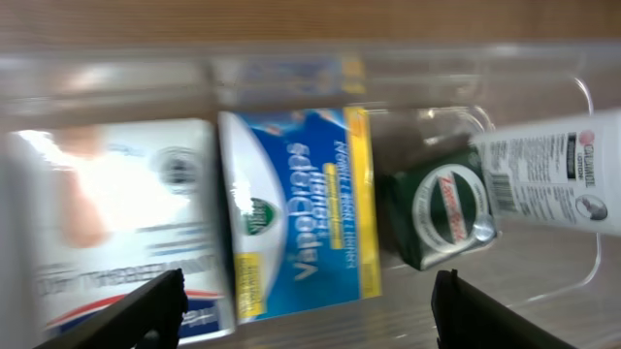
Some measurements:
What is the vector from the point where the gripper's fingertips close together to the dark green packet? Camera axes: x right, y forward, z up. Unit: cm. (7.6, 9.5, 2.2)
